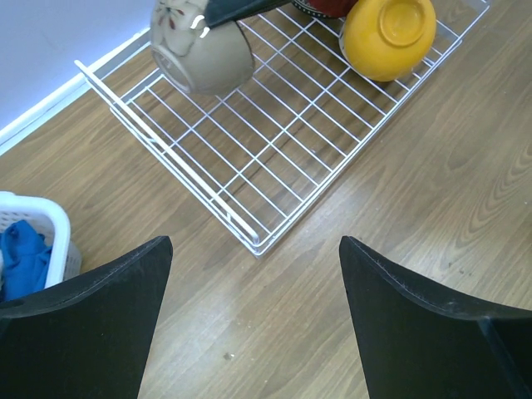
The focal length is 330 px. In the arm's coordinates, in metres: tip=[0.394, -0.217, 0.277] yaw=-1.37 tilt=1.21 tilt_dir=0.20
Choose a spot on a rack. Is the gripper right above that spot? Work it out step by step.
Rack: at (258, 153)
Going straight down, the gripper lands at: (259, 289)
Error right in the picture ~ -0.004 m
Error up in the picture ~ 0.178 m
Picture right, in the arm's axes = (cos(yaw), sin(yaw)) = (cos(-1.37), sin(-1.37)) = (0.199, -0.980)
Picture up, in the arm's axes = (-sin(yaw), cos(yaw)) = (0.980, 0.199)
Move = error right * picture right + error up * picture up = -0.004 * (0.199, -0.980) + 0.178 * (0.980, 0.199) = (0.174, 0.039) m
Goal = tip + move = (0.394, -0.217) + (0.174, 0.039) = (0.568, -0.178) m
Length of the move = sqrt(0.174**2 + 0.039**2) = 0.178 m
Lined up (within 0.02 m)? 0.178 >= 0.02, so no
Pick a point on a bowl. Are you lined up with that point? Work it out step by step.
Bowl: at (386, 36)
Going straight down, the gripper lands at: (259, 289)
Error right in the picture ~ 0.143 m
Error up in the picture ~ 0.267 m
Picture right, in the arm's axes = (cos(yaw), sin(yaw)) = (cos(-1.37), sin(-1.37)) = (0.199, -0.980)
Picture up, in the arm's axes = (-sin(yaw), cos(yaw)) = (0.980, 0.199)
Move = error right * picture right + error up * picture up = 0.143 * (0.199, -0.980) + 0.267 * (0.980, 0.199) = (0.290, -0.087) m
Goal = tip + move = (0.394, -0.217) + (0.290, -0.087) = (0.684, -0.304) m
Length of the move = sqrt(0.290**2 + (-0.087)**2) = 0.303 m
Lined up (within 0.02 m)? 0.303 >= 0.02, so no
